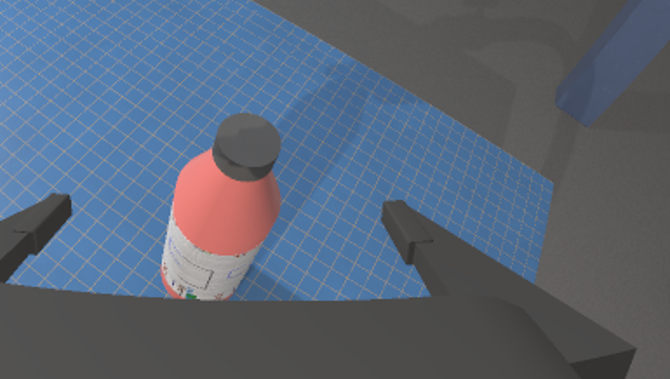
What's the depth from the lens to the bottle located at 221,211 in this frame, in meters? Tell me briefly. Looks like 0.25 m.
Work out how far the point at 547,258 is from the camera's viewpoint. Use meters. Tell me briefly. 1.33 m, roughly.
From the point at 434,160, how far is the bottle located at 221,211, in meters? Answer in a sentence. My estimate is 0.30 m.
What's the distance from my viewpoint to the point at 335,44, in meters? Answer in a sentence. I'd say 1.47 m.
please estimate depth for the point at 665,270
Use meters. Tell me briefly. Close to 1.48 m.
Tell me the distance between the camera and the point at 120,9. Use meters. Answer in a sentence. I'd say 0.47 m.
